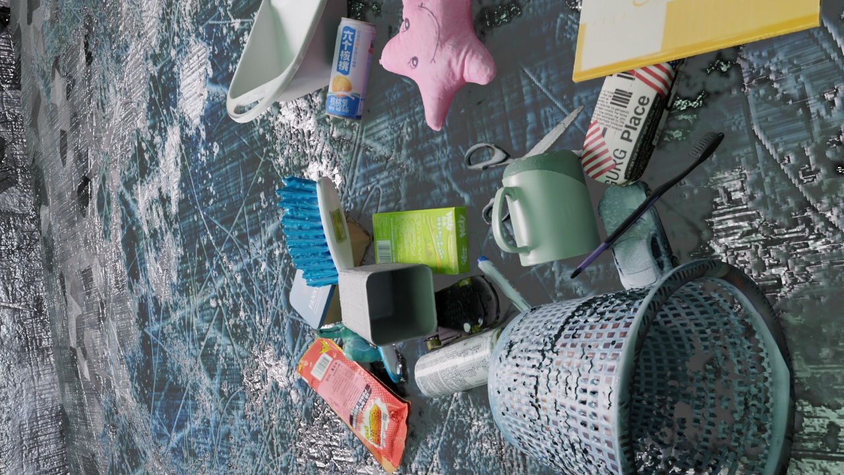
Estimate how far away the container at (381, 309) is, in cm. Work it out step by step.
Edges: (340, 304), (435, 304)
Physical size ≈ 12.0 cm
Apparent size = 435 − 340 = 95 px
Focal length ≈ 610 px
Depth = focal length × physical size ÷ apparent size = 610 × 12.0 ÷ 95 = 77.1 cm
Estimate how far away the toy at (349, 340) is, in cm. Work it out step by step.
Edges: (325, 325), (376, 361)
Physical size ≈ 9.2 cm
Apparent size = √((376 − 325)² + (361 − 325)²) = 62 px
Depth = focal length × physical size ÷ apparent size = 610 × 9.2 ÷ 62 = 90.5 cm
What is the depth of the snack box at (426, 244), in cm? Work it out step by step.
Edges: (373, 239), (468, 239)
Physical size ≈ 12.6 cm
Apparent size = 468 − 373 = 95 px
Depth = focal length × physical size ÷ apparent size = 610 × 12.6 ÷ 95 = 80.9 cm
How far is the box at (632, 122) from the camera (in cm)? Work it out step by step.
Edges: (647, 66), (606, 184)
Physical size ≈ 11.9 cm
Apparent size = √((647 − 606)² + (184 − 66)²) = 125 px
Depth = focal length × physical size ÷ apparent size = 610 × 11.9 ÷ 125 = 58.1 cm
